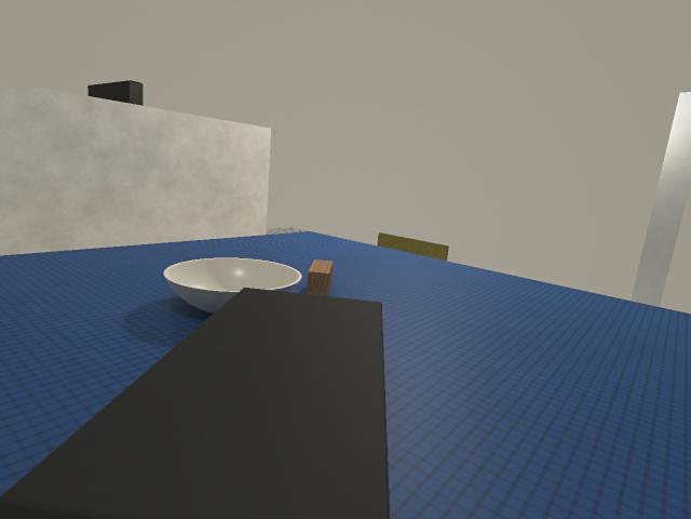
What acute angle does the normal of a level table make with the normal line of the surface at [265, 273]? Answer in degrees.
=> roughly 55 deg
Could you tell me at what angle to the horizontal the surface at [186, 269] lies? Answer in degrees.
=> roughly 60 deg
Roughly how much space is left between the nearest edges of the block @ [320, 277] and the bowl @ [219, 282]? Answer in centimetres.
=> roughly 2 cm
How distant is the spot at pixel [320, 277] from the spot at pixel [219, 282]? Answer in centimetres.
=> roughly 11 cm
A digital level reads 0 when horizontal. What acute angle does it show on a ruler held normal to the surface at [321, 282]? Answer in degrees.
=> roughly 0 deg
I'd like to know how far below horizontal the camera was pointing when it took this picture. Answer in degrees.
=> roughly 12 deg
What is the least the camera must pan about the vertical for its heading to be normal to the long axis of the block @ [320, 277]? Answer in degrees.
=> roughly 88 deg
